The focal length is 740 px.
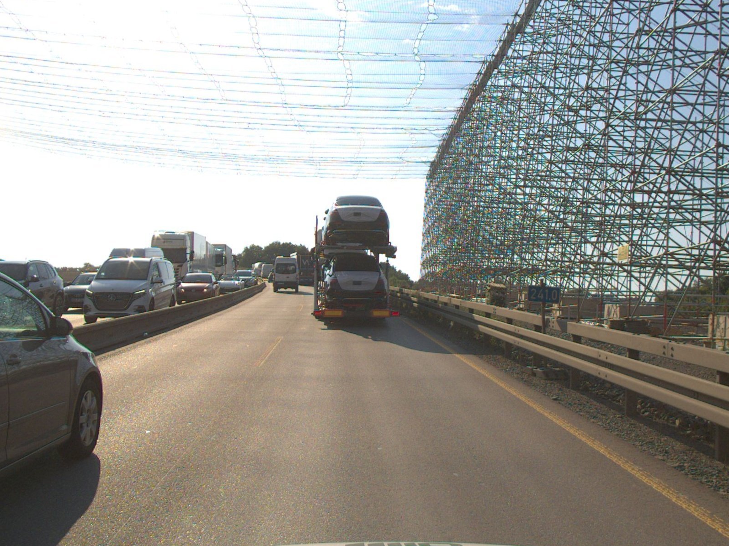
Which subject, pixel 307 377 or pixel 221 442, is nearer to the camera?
pixel 221 442

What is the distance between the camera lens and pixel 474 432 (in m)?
7.27

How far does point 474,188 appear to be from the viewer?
55.0 meters

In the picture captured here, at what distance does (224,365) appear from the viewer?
12.1m

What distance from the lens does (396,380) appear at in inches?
423

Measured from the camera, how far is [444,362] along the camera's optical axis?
43.0ft

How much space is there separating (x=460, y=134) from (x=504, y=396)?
58.3m

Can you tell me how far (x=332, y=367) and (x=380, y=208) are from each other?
9630 mm

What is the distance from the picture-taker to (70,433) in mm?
5554

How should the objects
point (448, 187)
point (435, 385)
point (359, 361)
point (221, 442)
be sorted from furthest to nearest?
point (448, 187), point (359, 361), point (435, 385), point (221, 442)

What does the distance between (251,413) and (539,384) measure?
4.46 m

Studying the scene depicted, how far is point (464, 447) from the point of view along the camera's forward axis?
660cm

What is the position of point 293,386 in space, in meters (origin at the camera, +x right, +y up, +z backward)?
(-0.97, -1.48, -10.10)

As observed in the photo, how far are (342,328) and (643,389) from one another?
13939 mm

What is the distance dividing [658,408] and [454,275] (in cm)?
5662

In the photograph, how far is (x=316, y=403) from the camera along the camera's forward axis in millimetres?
8847

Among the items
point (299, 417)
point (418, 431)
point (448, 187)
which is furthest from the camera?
point (448, 187)

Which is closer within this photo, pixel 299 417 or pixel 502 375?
pixel 299 417

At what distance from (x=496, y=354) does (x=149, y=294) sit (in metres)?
11.8

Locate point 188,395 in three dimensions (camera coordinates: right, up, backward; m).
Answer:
(-2.19, -1.45, -9.16)

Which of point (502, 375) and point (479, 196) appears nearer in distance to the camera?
point (502, 375)

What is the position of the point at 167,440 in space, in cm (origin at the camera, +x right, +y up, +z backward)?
(-177, -144, -664)

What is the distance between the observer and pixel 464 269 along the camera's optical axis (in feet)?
188
